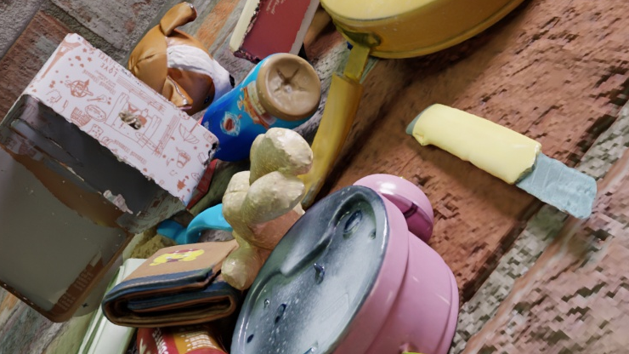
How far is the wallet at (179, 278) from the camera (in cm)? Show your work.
Endpoints: (100, 304), (241, 293)
Physical span ≈ 9.9 cm
Span in pixels = sqrt((241 - 100)^2 + (304 - 293)^2) = 141 px
Focal length ≈ 780 px
Depth = focal length * physical span / span in pixels = 780 * 9.9 / 141 = 54.8 cm
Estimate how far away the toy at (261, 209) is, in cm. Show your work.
Endpoints: (305, 140), (222, 277)
Physical span ≈ 10.0 cm
Span in pixels = sqrt((305 - 222)^2 + (277 - 140)^2) = 160 px
Depth = focal length * physical span / span in pixels = 780 * 10.0 / 160 = 48.8 cm
